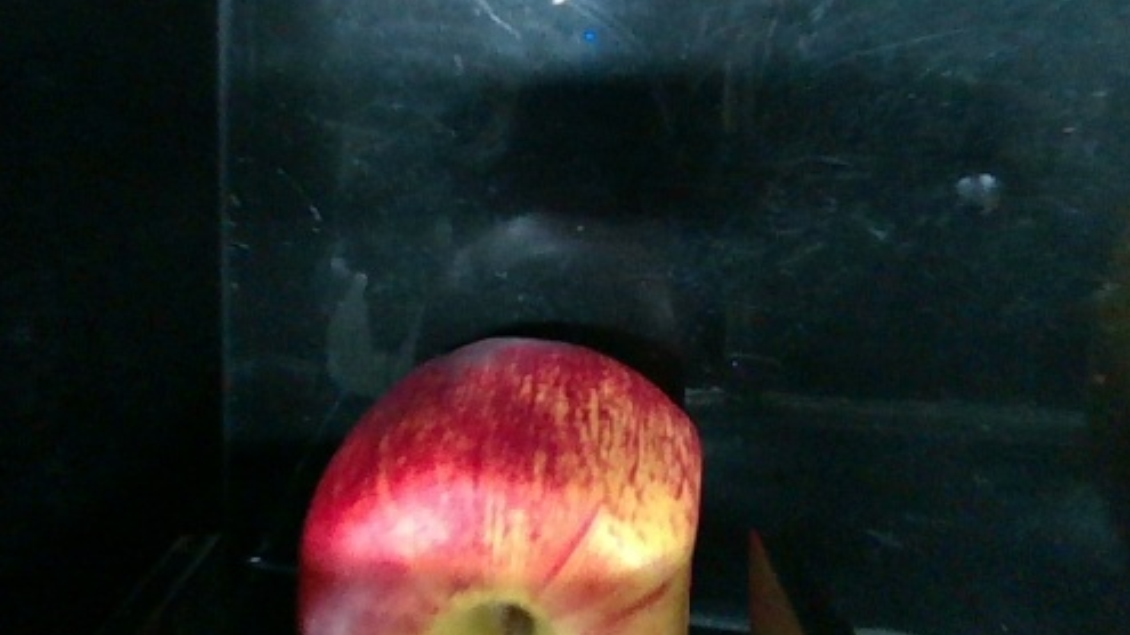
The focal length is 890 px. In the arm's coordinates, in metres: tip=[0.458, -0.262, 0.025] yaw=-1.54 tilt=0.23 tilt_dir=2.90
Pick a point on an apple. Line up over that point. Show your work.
Apple: pixel (503, 583)
Going straight down, the gripper lands at: (494, 552)
Offset right in the picture ≈ 0.006 m
Offset up in the picture ≈ 0.018 m (measured in the arm's xy plane; from this camera angle, the point appears below the landing spot)
Picture right, in the arm's axes = (cos(yaw), sin(yaw)) = (cos(-1.54), sin(-1.54)) = (0.031, -1.000)
Picture up, in the arm's axes = (-sin(yaw), cos(yaw)) = (1.000, 0.031)
Move = offset right * picture right + offset up * picture up = 0.006 * (0.031, -1.000) + 0.018 * (1.000, 0.031) = (0.018, -0.005) m
New position = tip + move = (0.458, -0.262) + (0.018, -0.005) = (0.476, -0.267) m
Length of the move = sqrt(0.018^2 + (-0.005)^2) = 0.019 m
Lined up to begin with (within 0.02 m)? 0.019 < 0.02, so yes
